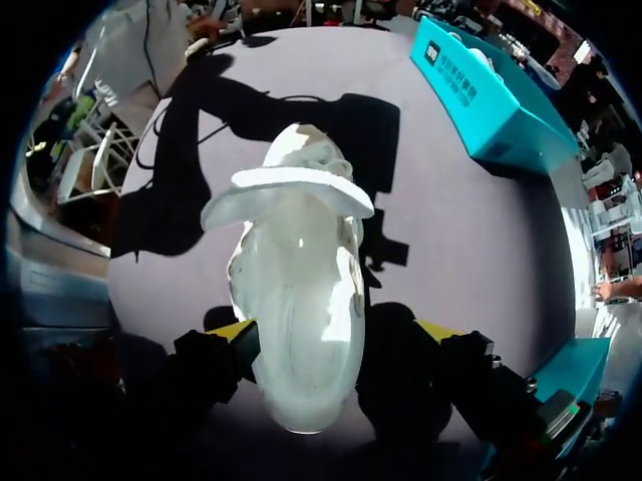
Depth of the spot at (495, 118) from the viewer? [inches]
7.8 inches
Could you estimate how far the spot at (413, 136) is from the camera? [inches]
11.1 inches
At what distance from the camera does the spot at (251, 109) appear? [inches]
11.1 inches
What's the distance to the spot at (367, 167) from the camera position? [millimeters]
262 millimeters
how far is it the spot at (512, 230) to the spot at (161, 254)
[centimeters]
53.4 centimeters
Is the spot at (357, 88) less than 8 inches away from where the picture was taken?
no
